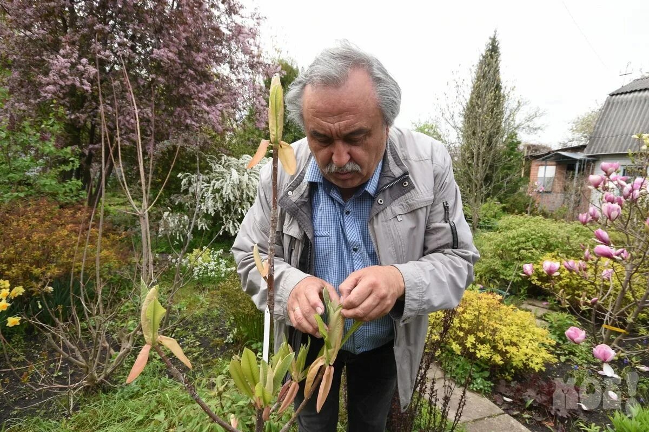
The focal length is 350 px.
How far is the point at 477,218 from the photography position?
1000 centimetres

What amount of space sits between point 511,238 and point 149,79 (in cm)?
613

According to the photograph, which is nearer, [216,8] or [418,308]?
[418,308]

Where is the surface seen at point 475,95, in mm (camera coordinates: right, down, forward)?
(4285, -3427, 10008)

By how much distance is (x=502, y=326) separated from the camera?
3.21m

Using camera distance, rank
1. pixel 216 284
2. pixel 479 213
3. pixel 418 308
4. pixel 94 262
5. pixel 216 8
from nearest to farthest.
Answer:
pixel 418 308, pixel 94 262, pixel 216 284, pixel 216 8, pixel 479 213

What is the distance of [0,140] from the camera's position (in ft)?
13.4

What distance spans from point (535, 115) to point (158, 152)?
16432 millimetres

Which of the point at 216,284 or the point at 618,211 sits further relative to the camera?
the point at 216,284

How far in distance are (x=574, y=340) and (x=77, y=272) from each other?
15.7 feet

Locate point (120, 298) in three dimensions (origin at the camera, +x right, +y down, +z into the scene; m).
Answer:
(-2.57, 1.04, 4.44)

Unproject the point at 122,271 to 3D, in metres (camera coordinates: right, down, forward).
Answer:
(-2.54, 0.70, 4.43)

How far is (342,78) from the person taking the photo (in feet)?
3.65

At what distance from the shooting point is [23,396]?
280cm

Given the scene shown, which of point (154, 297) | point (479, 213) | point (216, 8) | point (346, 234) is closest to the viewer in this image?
point (154, 297)

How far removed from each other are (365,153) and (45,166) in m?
5.34

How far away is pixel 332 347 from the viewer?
0.66 m

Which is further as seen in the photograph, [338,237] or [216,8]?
[216,8]

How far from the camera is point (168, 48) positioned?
534cm

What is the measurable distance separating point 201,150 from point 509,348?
6091 millimetres

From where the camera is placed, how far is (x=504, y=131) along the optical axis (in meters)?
10.5

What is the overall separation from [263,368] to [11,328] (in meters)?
4.30

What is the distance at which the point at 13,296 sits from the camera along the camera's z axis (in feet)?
8.20
